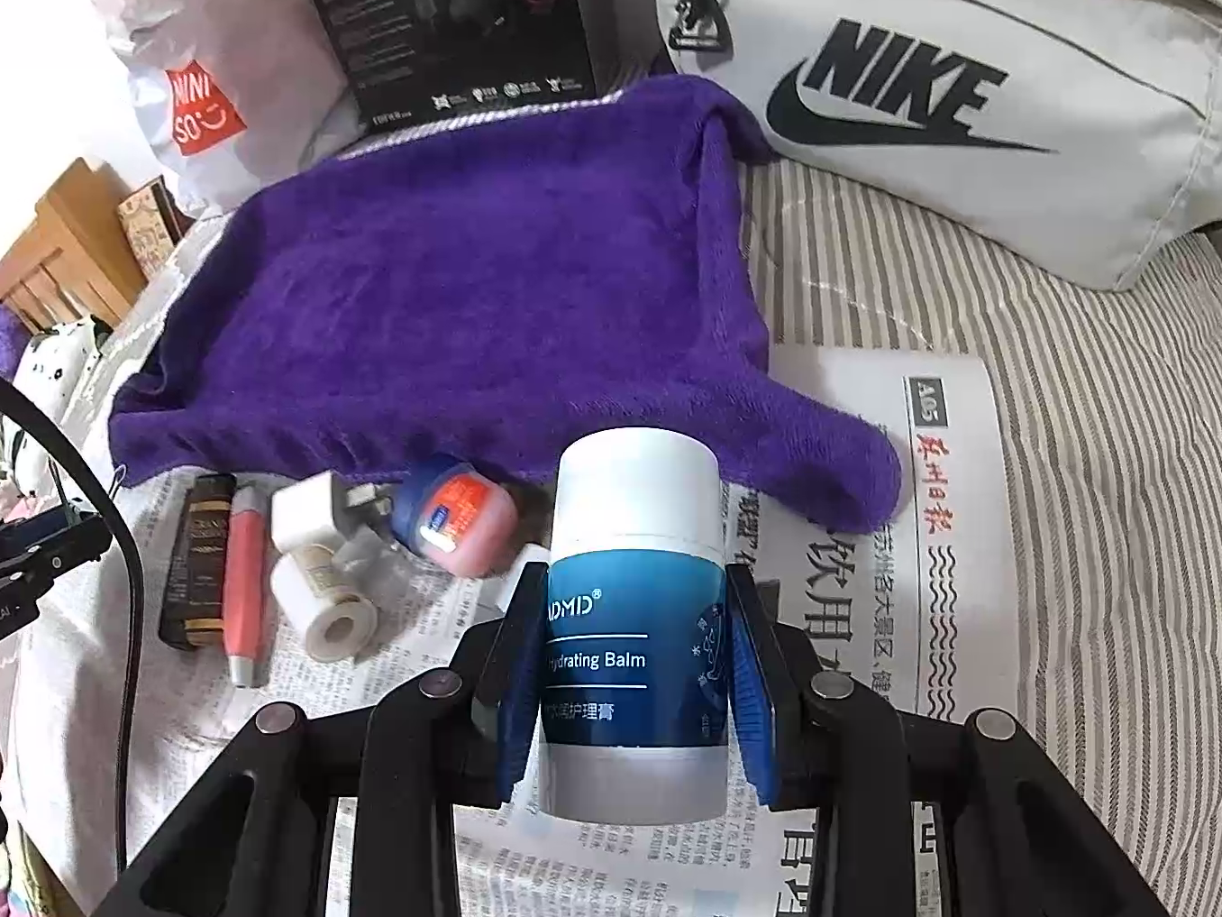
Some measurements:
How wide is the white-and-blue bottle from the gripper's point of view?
The white-and-blue bottle: about 3.3 cm.

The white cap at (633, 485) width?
I'd put it at 3.4 cm.

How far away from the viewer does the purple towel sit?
That's 24.3 cm.

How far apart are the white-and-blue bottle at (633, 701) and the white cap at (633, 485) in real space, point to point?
roughly 4.1 cm

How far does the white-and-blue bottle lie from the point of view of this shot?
I'd estimate 8.6 cm.

